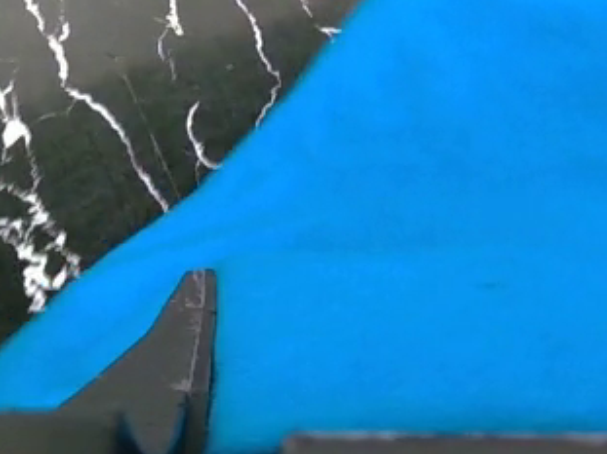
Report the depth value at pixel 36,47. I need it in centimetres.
29.1
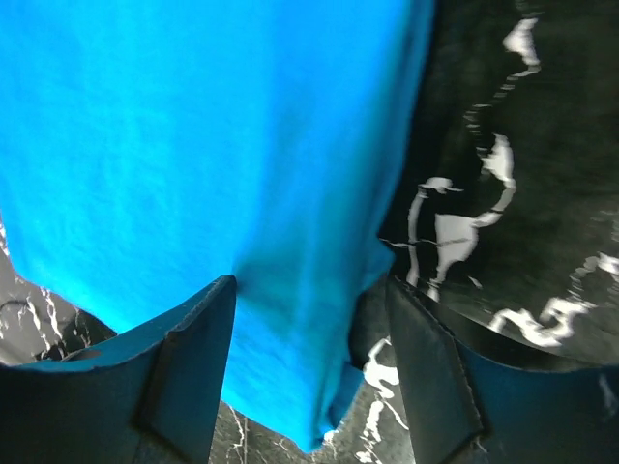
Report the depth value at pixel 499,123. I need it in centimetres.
11.5
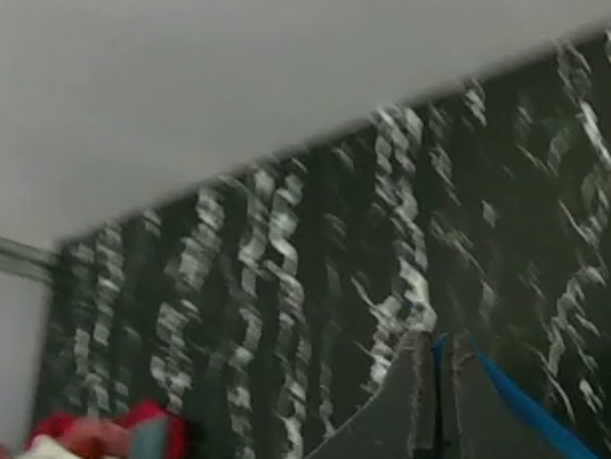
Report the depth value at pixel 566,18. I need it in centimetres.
59.1
